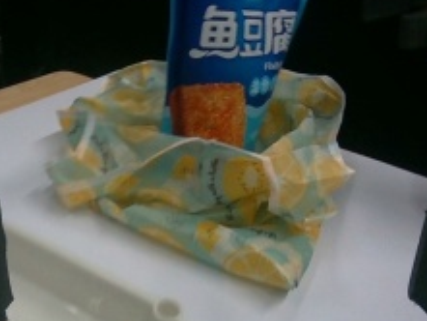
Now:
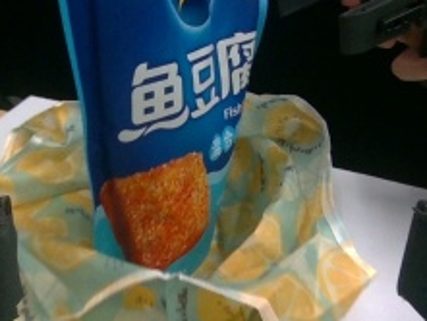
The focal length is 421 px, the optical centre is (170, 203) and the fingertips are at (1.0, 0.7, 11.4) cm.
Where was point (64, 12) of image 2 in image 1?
out of view
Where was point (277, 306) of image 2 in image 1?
[276, 166]
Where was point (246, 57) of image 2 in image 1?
[286, 28]
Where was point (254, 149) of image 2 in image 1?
[286, 110]
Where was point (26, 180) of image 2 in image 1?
[113, 108]
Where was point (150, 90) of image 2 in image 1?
[215, 25]
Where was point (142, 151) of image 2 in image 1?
[203, 68]
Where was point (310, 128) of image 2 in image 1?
[332, 98]
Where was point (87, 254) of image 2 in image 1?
[153, 133]
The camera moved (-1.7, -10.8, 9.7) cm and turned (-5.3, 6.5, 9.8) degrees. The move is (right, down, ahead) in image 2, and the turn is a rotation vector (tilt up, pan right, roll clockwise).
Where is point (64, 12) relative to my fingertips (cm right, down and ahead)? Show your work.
Same point in image 1: out of view, so can't triangulate
Depth by eye ≈ 16.3 cm
Right of the camera = (x - centre x) × depth / focal length = (64 - 170) × 16.3 / 421 = -4.1 cm
Down from the camera = (y - centre y) × depth / focal length = (12 - 203) × 16.3 / 421 = -7.4 cm
Offset = (right, down, depth) - fingertips = (-4.1, -7.4, 16.3) - (1.0, 0.7, 11.4) = (-5.1, -8.1, 4.9) cm
Between the fingers? no
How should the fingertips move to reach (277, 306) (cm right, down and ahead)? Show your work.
Same point in image 1: (276, 166)
Lens distortion: small
With the camera's turn undone = (276, 166) rotated by (5.3, -6.5, -9.8) degrees = (217, 114)
Disparity in y = 114 - 306 = -192 px
Pixels from centre = 114 - 203 = -89 px
Depth = (focal length × move down - pixels from centre × move ahead) / disparity = (421 × (-10.8) - (-89) × 9.7) / (-192) = (-4546.8 - (-863.3)) / (-192) = -3683.5 / (-192) = 19.2 cm
Right of the camera = (x - centre x) × depth / focal length = (277 - 170) × 19.2 / 421 = 4.9 cm
Down from the camera = (y - centre y) × depth / focal length = (306 - 203) × 19.2 / 421 = 4.7 cm
Offset = (right, down, depth) - fingertips = (4.9, 4.7, 19.2) - (1.0, 0.7, 11.4) = (3.9, 4.0, 7.8) cm
Between the fingers? no
